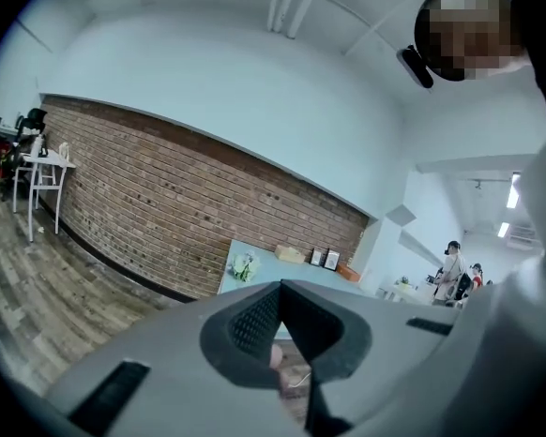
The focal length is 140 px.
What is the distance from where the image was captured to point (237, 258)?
23.38 inches

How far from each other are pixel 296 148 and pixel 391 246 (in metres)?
1.48

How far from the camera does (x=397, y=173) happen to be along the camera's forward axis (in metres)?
1.16

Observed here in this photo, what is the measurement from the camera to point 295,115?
36.69 inches

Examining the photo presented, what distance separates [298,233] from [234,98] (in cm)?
120.0

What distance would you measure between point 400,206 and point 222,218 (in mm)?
1628

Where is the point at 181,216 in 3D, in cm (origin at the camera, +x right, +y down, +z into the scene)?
(-71.2, -1.3, 100.0)

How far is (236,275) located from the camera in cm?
59.7

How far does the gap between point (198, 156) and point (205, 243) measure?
68.4 centimetres

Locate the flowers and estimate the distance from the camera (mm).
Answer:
[242,268], 582 mm

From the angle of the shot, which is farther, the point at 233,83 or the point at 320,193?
the point at 320,193

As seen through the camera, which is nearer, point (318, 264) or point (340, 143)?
point (340, 143)

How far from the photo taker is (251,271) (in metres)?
0.61

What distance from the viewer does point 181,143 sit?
91.0 cm

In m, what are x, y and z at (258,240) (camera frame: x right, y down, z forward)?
(-0.121, 0.184, 1.164)

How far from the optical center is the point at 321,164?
1040mm

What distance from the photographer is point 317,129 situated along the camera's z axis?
3.235 ft

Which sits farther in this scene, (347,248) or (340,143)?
(347,248)
